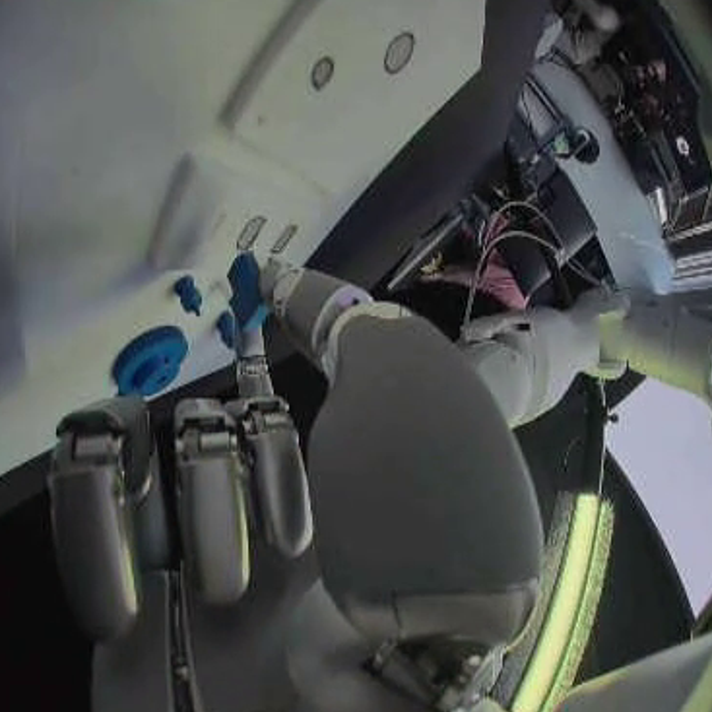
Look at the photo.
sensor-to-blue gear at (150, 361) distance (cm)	14.7
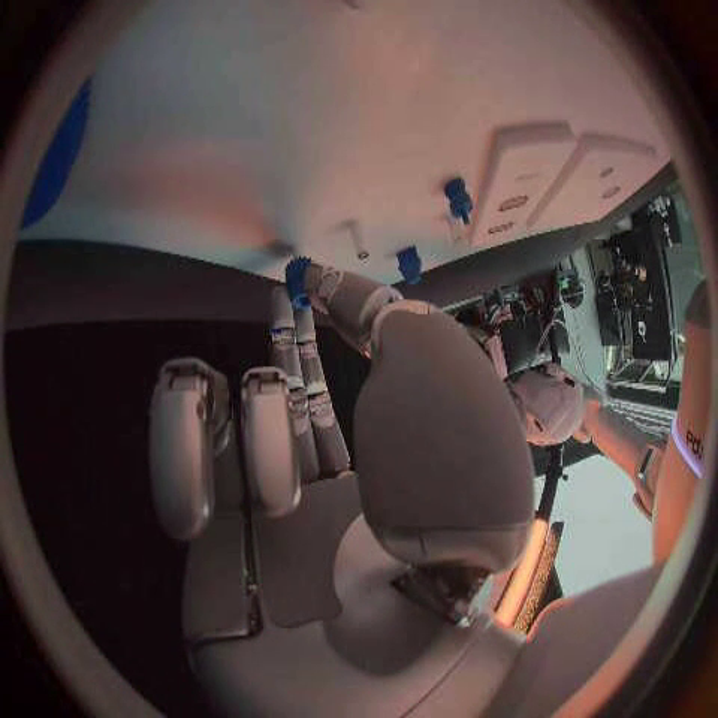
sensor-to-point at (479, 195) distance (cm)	10.1
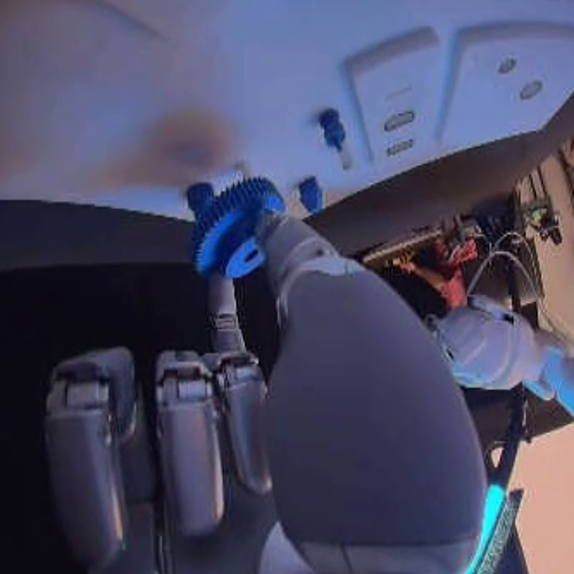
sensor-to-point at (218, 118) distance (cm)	11.7
